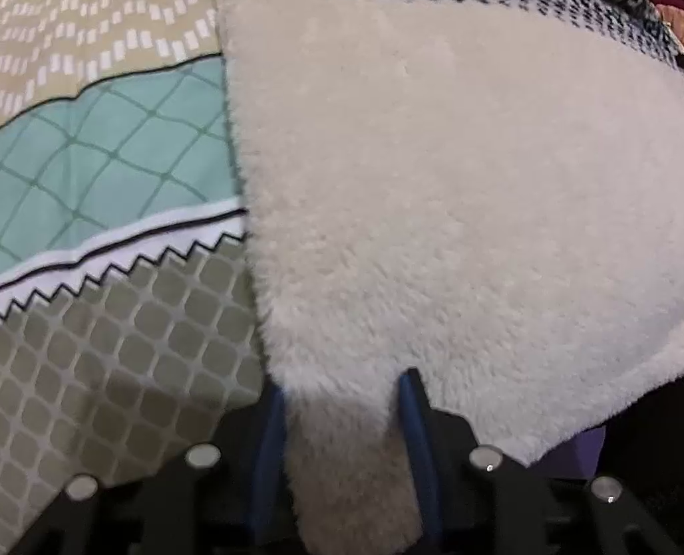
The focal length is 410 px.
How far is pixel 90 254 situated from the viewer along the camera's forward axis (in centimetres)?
11.2

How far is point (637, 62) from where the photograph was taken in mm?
213

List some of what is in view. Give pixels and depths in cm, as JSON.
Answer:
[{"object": "bed", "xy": [4, 397], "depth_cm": 8.9}]

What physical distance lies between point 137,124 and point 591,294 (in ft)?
0.60

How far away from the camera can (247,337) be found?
0.386 feet

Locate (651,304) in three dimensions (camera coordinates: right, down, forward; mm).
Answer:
(142, 11, 149)

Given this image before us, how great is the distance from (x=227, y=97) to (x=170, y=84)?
0.084ft

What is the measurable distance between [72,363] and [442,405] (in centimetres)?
10.9

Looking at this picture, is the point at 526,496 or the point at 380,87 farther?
the point at 380,87

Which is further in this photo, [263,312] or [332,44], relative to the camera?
[332,44]

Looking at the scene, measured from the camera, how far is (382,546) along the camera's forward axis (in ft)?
0.34

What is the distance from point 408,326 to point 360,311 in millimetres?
14

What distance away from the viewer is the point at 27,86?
0.13 meters

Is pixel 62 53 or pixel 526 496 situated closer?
pixel 526 496

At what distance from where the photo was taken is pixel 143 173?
0.415 ft

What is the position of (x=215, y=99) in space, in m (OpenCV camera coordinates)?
(-0.049, -0.070, 0.145)

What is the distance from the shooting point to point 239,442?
3.16 inches

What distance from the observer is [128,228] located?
4.65 inches
